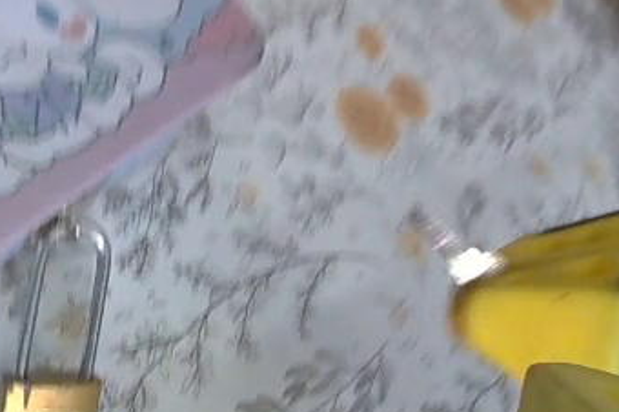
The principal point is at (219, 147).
Please provide the x, y, z coordinates, in mm, of the padlock in a frame centered at the closed fingertips of the gripper and aligned with the camera (x right, y down, z forward).
(-56, 32, 140)
